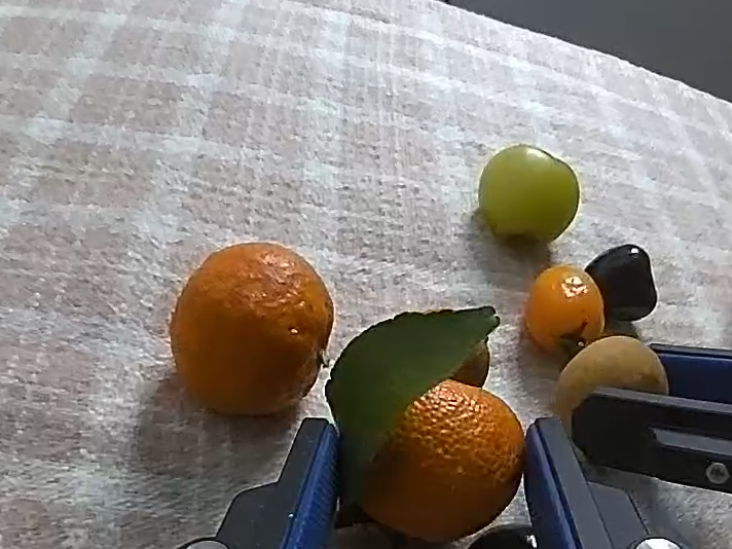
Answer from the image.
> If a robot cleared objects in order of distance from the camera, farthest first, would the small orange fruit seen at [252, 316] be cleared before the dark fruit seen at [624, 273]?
no
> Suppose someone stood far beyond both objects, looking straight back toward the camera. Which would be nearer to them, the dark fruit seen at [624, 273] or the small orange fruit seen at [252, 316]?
the dark fruit
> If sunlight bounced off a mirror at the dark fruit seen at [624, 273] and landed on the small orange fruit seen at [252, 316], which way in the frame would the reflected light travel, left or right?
left
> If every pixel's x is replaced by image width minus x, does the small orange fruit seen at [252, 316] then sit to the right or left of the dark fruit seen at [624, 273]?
right
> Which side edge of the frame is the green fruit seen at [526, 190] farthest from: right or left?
left
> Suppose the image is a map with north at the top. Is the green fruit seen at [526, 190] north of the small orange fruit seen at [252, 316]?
yes
